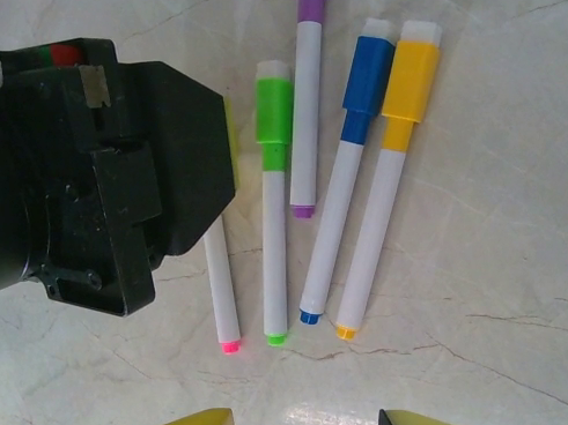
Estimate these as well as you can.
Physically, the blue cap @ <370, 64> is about 3 cm in length.
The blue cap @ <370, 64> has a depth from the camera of 15 cm.
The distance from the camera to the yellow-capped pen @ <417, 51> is 15 cm.
